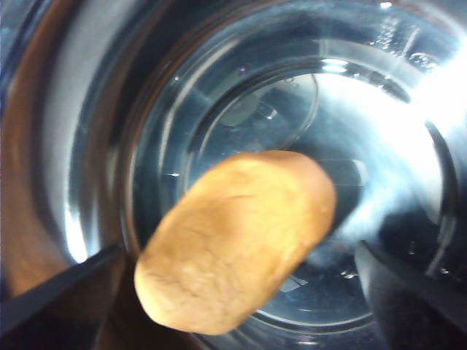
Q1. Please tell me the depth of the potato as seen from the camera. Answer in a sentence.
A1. The estimated depth of the potato from the camera is 108 millimeters.

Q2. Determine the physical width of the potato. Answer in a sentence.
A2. The physical width of the potato comes out to 45 millimeters.

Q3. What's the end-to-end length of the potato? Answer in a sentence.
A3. The estimated length of the potato is 78 millimeters.

